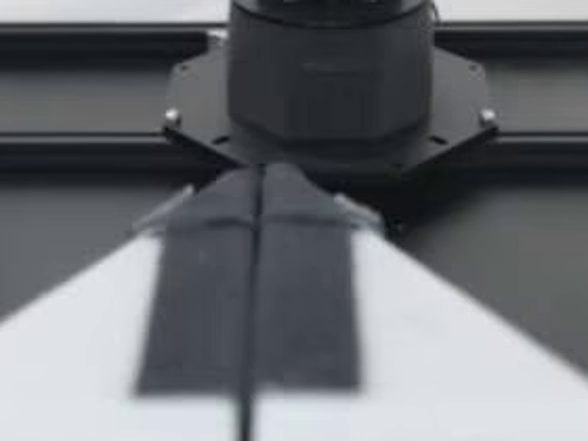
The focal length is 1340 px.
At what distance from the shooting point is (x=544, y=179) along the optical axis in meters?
0.822

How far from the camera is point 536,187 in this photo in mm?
811

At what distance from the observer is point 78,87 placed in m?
0.949

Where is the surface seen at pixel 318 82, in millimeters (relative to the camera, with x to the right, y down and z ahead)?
(13, -75, 733)

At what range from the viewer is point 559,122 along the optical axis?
87.1cm

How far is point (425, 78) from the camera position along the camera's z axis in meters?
0.771

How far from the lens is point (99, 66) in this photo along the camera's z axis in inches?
38.74

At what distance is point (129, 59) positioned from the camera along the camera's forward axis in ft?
3.252

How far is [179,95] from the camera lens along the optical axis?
82.6cm

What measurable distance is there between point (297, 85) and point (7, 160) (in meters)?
0.207

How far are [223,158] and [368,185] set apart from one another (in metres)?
0.083

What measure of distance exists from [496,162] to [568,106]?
0.097 metres

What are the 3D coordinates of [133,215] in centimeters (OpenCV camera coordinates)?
(-9.5, -0.3, 78.6)

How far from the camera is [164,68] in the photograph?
98.0cm

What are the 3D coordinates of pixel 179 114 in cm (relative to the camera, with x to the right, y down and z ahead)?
(-6.9, -6.4, 80.2)
